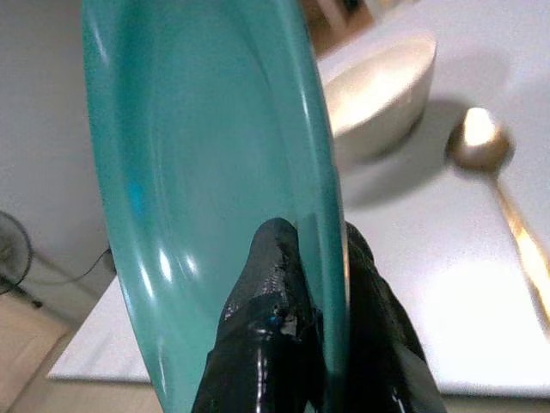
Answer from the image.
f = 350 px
Input: Which would the camera see as farther away: the gold spoon located at (x=495, y=172) or the surface at (x=498, y=247)?
Output: the gold spoon located at (x=495, y=172)
Input: How far off is the surface at (x=212, y=133) from the gold spoon located at (x=495, y=172)? Round it. Don't use digits.
Output: eight inches
Input: Is the surface at (x=416, y=162) or the surface at (x=188, y=388) the nearer one?
Output: the surface at (x=188, y=388)
Input: Is the surface at (x=492, y=126) nearer than 20 inches to the camera or not?
Output: yes
Input: camera to the surface at (x=478, y=152) distance pls
Round it. Don't use digits.
Output: ten inches
Input: distance camera the surface at (x=212, y=133)
Round it. Don't use digits.
Output: five inches
Input: What's the distance from my viewpoint to the surface at (x=165, y=157)? Round it. Don't use digits.
Output: seven inches
Input: Distance, the surface at (x=416, y=162) to the surface at (x=188, y=388)? Round it. Don't use digits.
Output: ten inches
